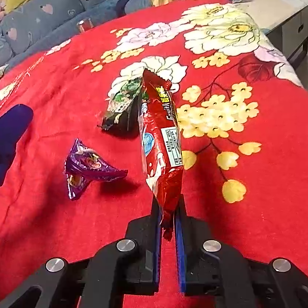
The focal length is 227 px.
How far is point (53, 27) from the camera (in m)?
2.04
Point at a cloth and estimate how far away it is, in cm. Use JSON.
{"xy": [262, 198], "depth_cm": 13.8}
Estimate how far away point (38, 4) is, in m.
1.86
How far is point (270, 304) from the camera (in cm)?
5.6
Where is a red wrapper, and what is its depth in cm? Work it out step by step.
Location: (162, 139)
Edges: (142, 150), (181, 147)
Apparent size = sqrt((181 - 142)^2 + (150 - 147)^2) = 39 px
Actual size: about 2.2 cm
Depth = focal length * actual size / apparent size = 227 * 2.2 / 39 = 12.8 cm
